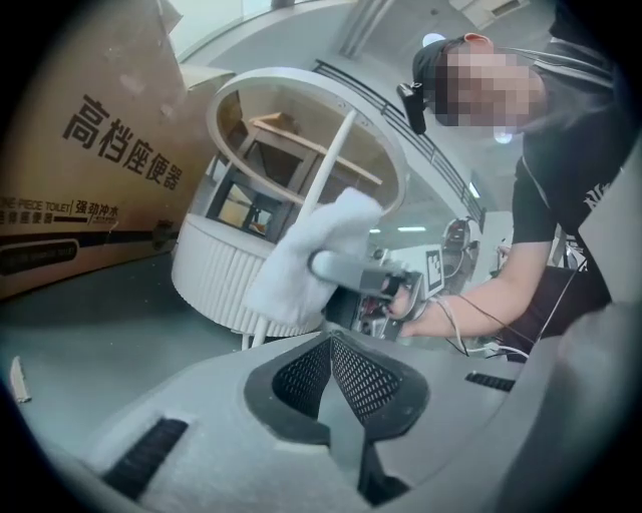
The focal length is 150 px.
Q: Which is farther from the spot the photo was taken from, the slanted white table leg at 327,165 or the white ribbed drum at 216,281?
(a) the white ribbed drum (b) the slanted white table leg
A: (a) the white ribbed drum
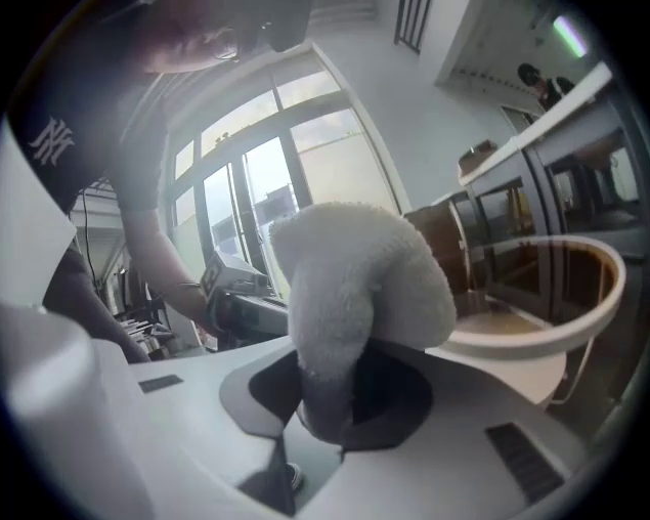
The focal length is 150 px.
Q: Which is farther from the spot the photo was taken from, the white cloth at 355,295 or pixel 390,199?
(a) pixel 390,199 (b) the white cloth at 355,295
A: (a) pixel 390,199
